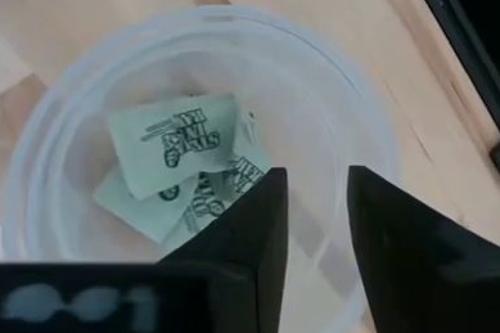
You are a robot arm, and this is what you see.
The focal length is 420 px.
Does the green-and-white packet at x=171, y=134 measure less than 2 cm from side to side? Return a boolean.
False
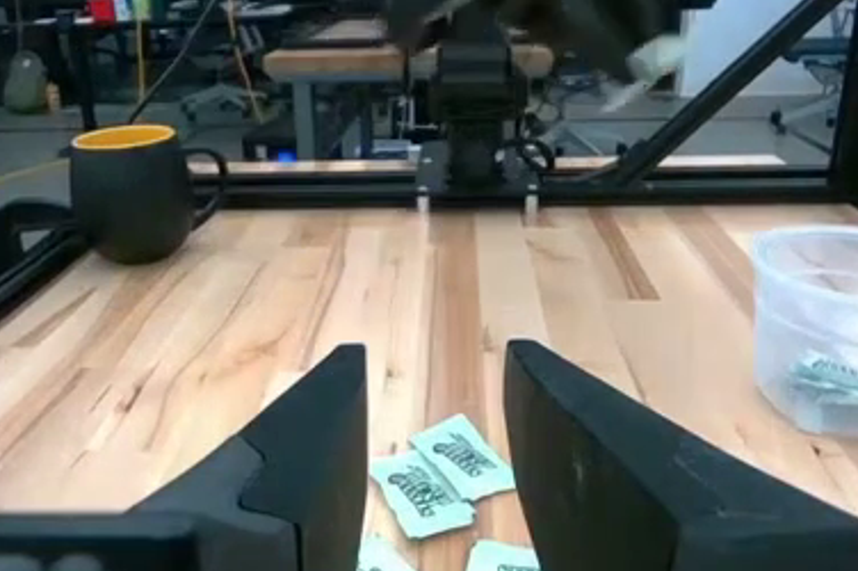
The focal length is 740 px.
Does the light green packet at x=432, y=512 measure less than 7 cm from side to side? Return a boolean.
True
